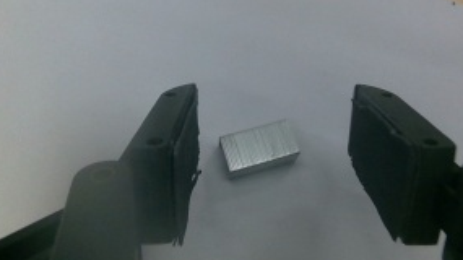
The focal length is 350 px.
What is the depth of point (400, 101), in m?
0.085
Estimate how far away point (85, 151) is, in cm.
11.5
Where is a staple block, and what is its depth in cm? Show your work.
Location: (260, 148)
Opposite edges: (224, 157), (295, 139)
Span in pixels = sqrt((295 - 224)**2 + (157 - 139)**2) = 73 px
Real span ~ 2.4 cm
Distance from the camera = focal length * real span / span in pixels = 350 * 2.4 / 73 = 11.5 cm
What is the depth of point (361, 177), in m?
0.089
